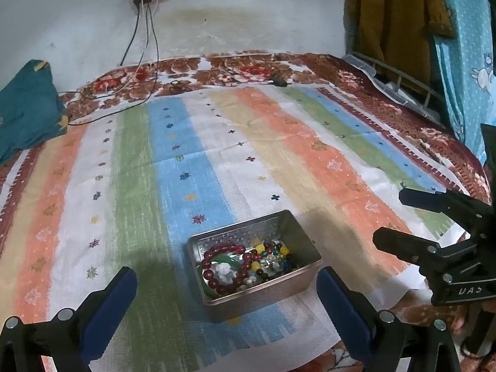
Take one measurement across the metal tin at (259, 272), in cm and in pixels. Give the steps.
True size ≈ 10.9 cm
Opposite edges: (244, 220), (269, 304)
Size in the image = √((269 - 244)² + (304 - 220)²) = 88 px
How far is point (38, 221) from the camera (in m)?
0.347
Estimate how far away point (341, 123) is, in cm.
62.4
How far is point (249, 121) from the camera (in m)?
0.583
